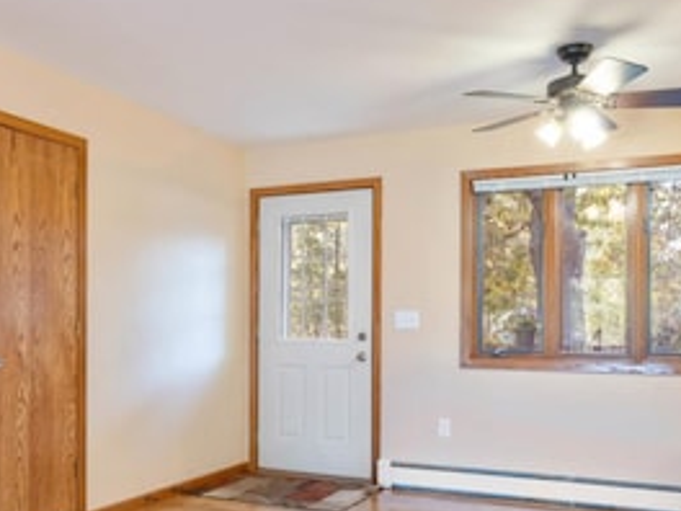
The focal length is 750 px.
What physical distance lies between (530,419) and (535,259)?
98 centimetres

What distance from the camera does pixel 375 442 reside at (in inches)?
197

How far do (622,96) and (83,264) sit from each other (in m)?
2.81

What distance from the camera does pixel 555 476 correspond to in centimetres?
451

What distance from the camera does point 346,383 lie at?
5.14 metres

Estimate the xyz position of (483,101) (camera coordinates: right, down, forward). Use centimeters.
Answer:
(82, -88, 436)

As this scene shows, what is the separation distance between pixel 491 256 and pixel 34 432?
2.85 meters

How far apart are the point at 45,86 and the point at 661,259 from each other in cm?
353

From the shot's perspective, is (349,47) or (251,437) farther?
(251,437)

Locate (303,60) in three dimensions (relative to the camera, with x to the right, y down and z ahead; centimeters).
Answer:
(-18, -95, 369)

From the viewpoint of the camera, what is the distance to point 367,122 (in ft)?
15.8

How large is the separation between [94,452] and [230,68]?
2.18 metres

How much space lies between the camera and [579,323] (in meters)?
4.56

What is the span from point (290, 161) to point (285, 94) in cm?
119

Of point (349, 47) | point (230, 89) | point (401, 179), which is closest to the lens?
point (349, 47)

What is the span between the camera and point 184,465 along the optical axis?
476 centimetres

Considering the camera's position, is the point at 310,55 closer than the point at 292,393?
Yes

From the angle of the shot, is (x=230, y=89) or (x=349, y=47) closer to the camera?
(x=349, y=47)

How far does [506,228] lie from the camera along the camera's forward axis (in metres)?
4.78

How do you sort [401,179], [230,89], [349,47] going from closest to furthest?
[349,47], [230,89], [401,179]

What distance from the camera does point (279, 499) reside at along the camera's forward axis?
4572 mm

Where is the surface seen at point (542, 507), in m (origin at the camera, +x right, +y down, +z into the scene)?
(1.19, 1.48, 4.44)

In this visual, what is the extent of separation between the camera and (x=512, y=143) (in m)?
4.73
